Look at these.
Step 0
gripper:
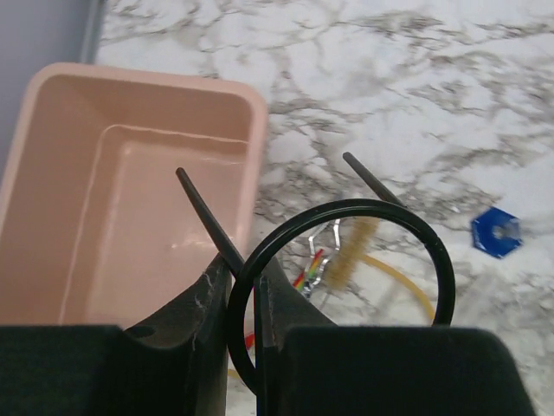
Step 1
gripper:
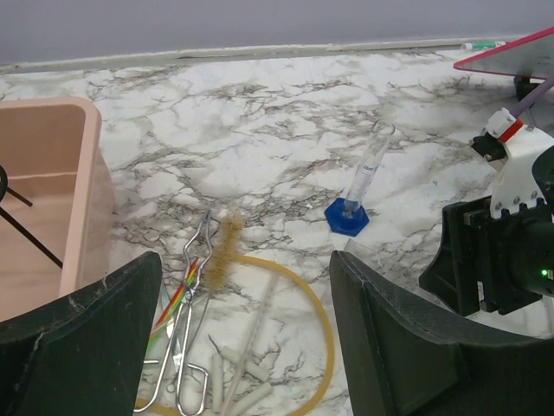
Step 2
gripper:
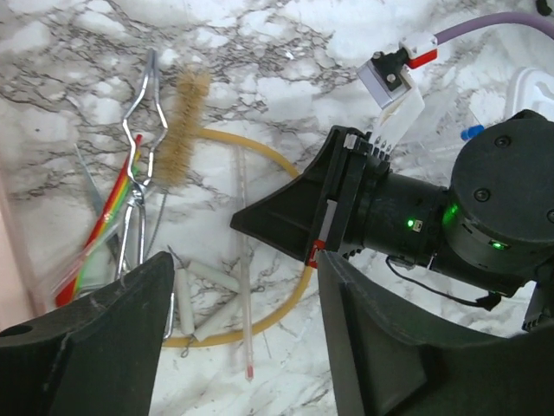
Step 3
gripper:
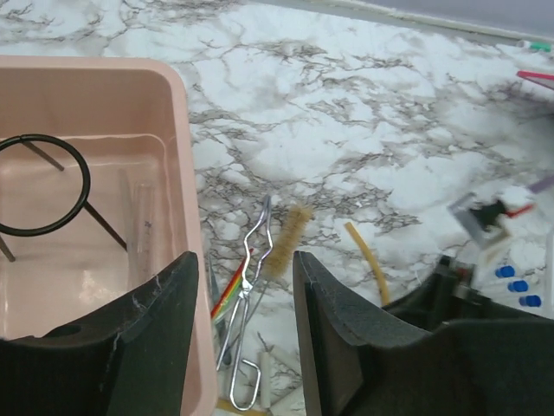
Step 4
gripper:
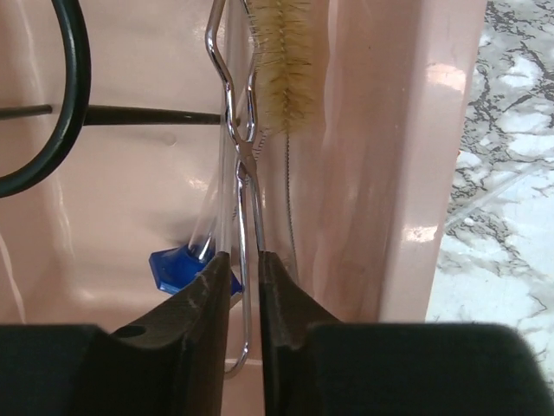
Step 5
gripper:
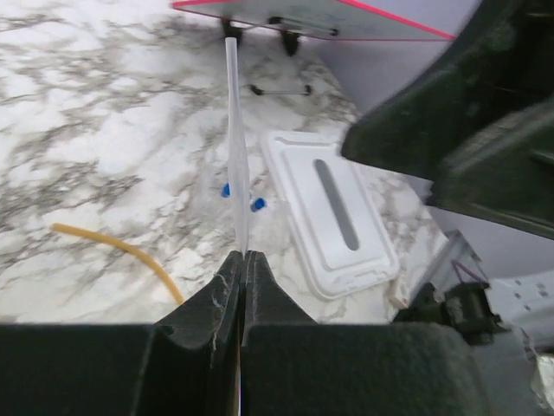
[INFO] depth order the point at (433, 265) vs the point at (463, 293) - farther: point at (433, 265)
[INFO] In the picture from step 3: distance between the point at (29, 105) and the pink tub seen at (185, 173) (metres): 0.17
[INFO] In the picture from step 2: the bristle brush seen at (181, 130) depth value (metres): 0.29
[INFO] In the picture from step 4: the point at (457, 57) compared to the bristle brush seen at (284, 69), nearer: point at (457, 57)
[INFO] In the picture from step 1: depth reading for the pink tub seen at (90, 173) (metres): 0.33
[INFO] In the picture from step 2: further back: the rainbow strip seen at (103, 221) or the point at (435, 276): point at (435, 276)
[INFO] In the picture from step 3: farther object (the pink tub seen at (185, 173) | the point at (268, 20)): point at (268, 20)
